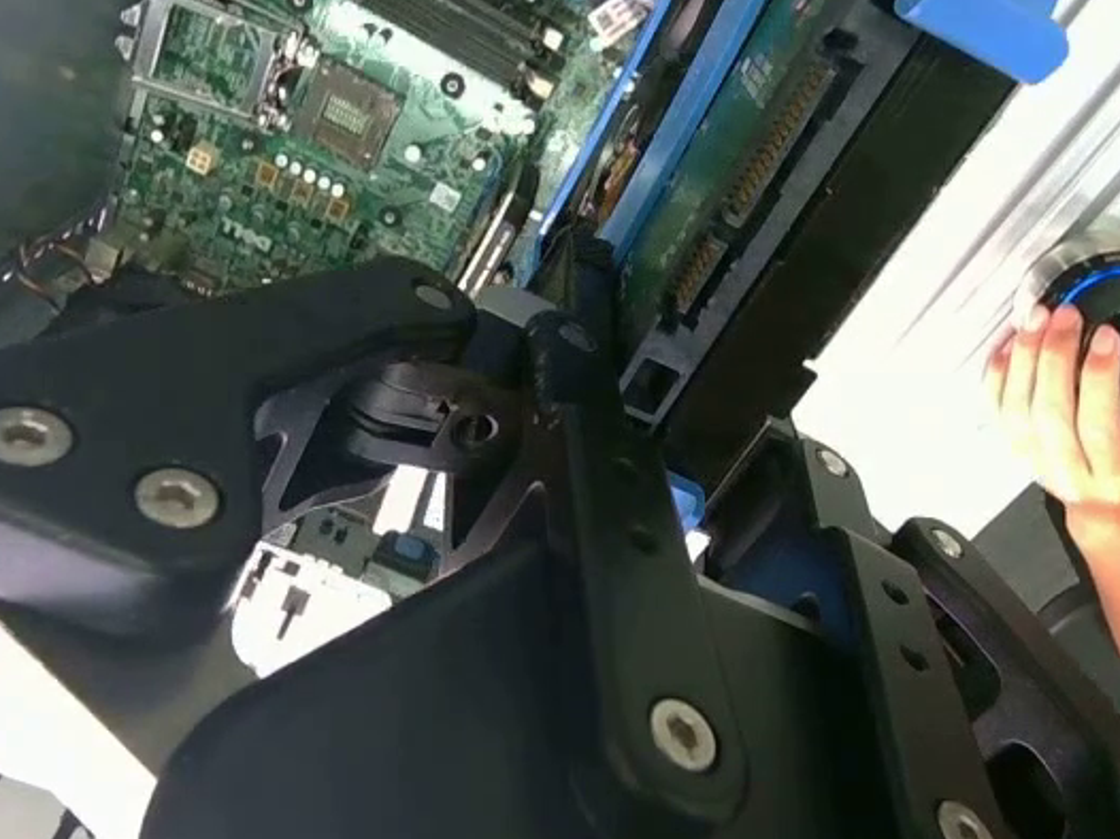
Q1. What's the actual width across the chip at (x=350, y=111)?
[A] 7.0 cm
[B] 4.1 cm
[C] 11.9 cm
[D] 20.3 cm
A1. [B]

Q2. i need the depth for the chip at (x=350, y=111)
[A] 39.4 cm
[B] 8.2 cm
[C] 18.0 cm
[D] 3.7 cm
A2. [A]

